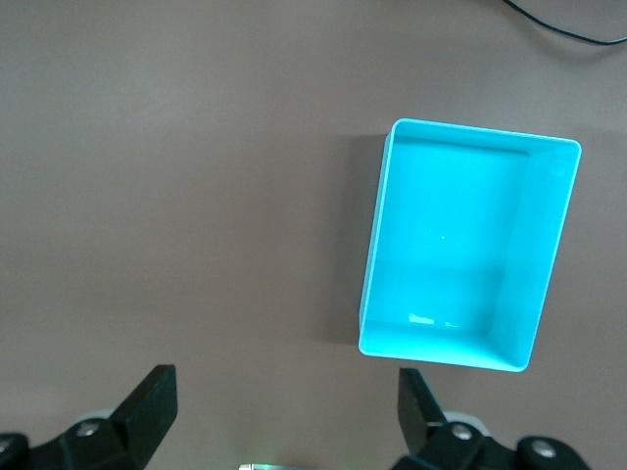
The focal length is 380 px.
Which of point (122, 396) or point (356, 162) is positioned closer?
point (356, 162)

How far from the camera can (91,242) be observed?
1.980ft

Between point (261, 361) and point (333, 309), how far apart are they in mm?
154

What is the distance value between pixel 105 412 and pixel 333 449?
0.409 meters

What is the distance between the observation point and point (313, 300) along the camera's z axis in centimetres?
61.7

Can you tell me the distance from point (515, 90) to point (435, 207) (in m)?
0.203

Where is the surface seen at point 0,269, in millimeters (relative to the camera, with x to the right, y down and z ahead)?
(-516, 54, 614)

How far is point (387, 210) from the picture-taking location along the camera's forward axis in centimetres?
58.9

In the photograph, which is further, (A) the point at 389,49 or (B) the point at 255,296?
(B) the point at 255,296

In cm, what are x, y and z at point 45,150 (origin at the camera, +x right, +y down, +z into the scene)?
(-41.5, -13.3, 57.7)

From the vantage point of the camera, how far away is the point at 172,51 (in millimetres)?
547

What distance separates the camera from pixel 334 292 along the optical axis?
24.18 inches

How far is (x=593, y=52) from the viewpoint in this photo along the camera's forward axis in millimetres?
538

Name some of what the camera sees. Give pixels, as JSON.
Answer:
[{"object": "bin", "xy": [377, 245]}]

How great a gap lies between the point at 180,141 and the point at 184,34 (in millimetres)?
151

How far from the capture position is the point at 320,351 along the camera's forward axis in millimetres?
634

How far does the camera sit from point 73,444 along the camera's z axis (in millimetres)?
99

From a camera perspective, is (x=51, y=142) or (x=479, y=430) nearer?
(x=479, y=430)
